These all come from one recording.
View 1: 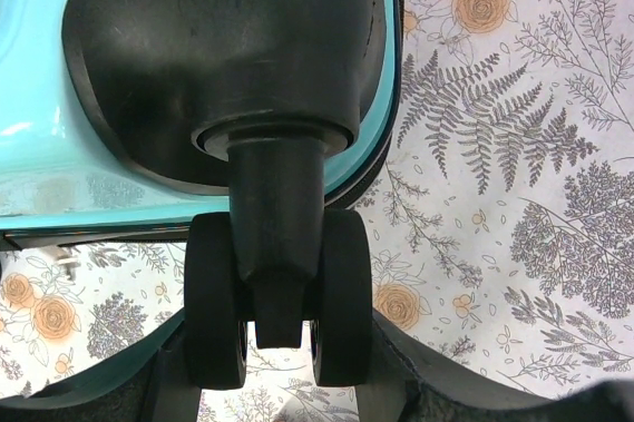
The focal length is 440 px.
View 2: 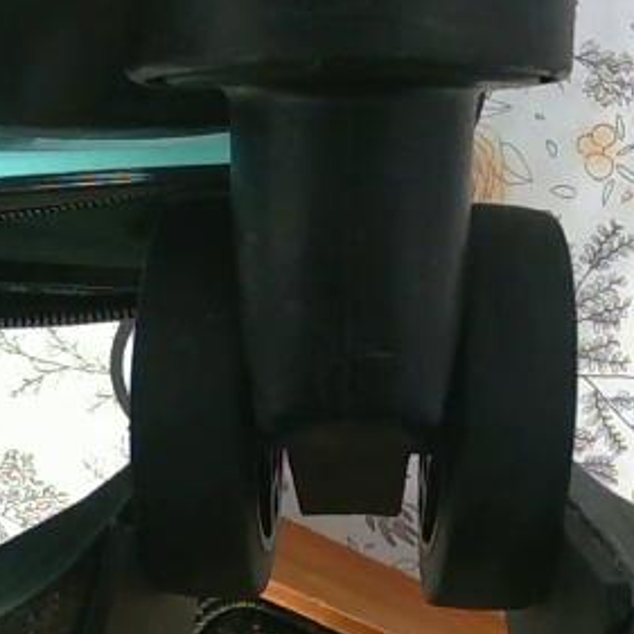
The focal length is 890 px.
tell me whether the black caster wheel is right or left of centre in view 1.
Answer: left
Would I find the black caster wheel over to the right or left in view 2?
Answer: right
